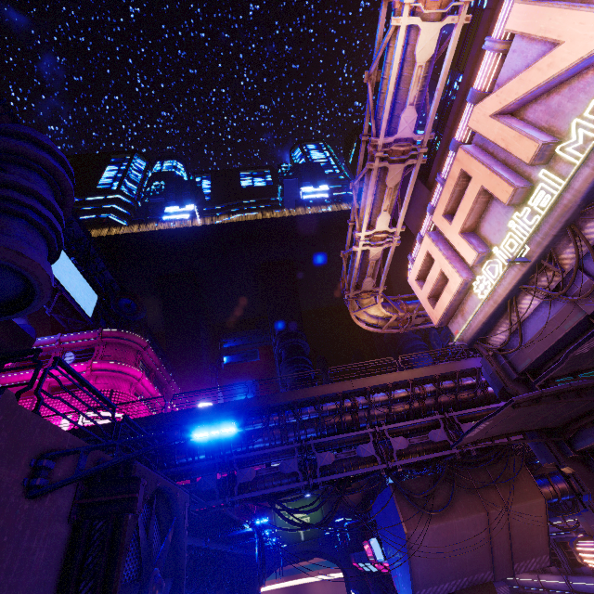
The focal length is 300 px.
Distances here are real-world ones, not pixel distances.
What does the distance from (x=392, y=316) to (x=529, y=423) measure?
14876 mm

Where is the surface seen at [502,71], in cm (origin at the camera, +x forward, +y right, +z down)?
(998, 691, -760)

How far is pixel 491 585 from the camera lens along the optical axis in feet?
64.9

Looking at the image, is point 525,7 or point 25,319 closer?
point 525,7

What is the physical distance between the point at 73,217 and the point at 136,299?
501 inches

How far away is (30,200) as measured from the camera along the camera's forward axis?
28.6 feet

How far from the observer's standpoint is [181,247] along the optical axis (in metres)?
71.4

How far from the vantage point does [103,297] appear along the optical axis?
44.3 meters

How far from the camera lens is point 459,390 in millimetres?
21172

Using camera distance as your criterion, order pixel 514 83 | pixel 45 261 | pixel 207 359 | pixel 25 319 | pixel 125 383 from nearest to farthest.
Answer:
1. pixel 45 261
2. pixel 514 83
3. pixel 125 383
4. pixel 25 319
5. pixel 207 359

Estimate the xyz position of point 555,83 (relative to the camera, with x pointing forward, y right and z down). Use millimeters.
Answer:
(8172, 7112, -5861)

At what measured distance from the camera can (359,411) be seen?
68.6ft

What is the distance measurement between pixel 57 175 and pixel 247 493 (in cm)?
1884

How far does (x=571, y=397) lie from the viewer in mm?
8375

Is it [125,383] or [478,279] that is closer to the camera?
[478,279]

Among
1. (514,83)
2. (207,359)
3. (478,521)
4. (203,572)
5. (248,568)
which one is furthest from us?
(207,359)

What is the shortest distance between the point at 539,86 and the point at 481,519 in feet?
79.0

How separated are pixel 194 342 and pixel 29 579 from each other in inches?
2761

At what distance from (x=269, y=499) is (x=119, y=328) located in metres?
31.8

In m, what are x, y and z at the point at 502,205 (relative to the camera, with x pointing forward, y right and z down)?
(10.73, 7.42, -3.30)

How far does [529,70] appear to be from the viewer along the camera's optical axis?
27.6ft

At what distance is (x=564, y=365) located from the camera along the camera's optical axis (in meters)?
6.05

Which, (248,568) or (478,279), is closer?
(478,279)
